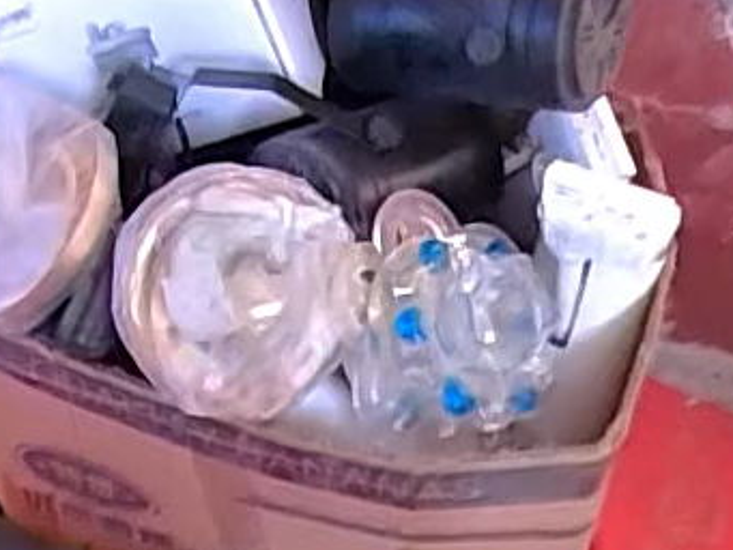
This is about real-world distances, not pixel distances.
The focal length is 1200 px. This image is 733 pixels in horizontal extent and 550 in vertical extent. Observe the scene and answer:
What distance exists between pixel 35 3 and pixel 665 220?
404 millimetres

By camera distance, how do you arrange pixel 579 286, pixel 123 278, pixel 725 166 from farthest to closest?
pixel 725 166
pixel 579 286
pixel 123 278

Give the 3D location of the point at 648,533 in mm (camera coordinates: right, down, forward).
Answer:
(213, 198, 943)

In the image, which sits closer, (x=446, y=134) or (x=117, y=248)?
(x=117, y=248)

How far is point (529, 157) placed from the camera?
32.40 inches

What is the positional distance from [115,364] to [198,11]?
0.735ft

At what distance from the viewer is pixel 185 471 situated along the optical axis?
2.478 ft

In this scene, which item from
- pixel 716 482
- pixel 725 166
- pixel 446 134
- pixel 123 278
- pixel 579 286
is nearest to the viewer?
pixel 123 278

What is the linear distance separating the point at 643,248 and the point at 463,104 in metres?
0.16

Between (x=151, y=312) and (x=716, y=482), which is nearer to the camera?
(x=151, y=312)

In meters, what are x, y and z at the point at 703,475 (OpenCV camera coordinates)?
(0.266, 0.160, 0.988)

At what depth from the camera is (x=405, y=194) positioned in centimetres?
71.3

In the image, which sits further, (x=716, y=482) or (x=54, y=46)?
(x=716, y=482)

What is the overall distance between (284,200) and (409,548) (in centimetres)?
23.4

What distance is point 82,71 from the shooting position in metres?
0.77

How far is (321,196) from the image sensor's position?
0.68 metres

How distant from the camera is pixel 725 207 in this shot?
3.045 feet

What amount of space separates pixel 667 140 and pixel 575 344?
21.8 centimetres

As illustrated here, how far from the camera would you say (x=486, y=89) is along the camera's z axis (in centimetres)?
74.9

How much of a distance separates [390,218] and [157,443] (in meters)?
0.20

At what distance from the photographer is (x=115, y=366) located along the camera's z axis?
2.258ft

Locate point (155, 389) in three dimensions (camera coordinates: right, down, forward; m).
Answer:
(-0.120, 0.066, 0.677)

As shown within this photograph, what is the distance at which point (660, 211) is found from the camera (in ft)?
2.19
